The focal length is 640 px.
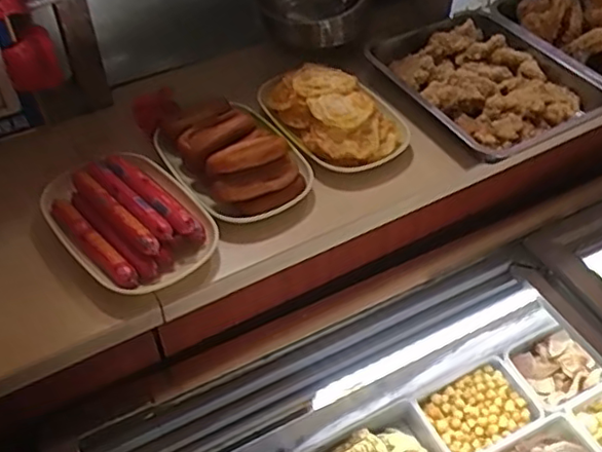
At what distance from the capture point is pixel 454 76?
86.6 cm

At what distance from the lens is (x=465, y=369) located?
3.134ft

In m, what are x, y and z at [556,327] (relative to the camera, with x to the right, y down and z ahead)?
(0.408, 0.162, 1.031)

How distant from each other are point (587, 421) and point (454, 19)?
62.1 cm

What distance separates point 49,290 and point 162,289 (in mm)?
129

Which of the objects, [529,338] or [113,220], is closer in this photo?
[113,220]

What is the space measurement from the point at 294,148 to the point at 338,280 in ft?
0.57

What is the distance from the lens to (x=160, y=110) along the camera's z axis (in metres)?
0.88

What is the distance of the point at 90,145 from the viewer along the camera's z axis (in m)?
0.86

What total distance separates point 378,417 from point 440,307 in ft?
0.63

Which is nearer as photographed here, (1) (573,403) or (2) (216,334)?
(2) (216,334)

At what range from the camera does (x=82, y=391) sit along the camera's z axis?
70.8 centimetres

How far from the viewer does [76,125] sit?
34.49 inches

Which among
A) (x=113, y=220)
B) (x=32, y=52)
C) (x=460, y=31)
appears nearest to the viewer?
(x=113, y=220)

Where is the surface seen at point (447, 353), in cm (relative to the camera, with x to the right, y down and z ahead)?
(19.9, 17.4, 87.6)

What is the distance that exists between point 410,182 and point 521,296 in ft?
0.79

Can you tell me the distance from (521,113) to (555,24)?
0.23 meters

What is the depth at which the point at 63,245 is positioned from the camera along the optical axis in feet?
2.36

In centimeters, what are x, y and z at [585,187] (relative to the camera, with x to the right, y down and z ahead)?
(44.0, -6.0, 99.9)

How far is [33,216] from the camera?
2.564ft

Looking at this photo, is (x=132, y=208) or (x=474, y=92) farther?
(x=474, y=92)

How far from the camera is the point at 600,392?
0.95 metres

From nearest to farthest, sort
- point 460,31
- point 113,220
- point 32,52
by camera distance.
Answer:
point 113,220
point 32,52
point 460,31
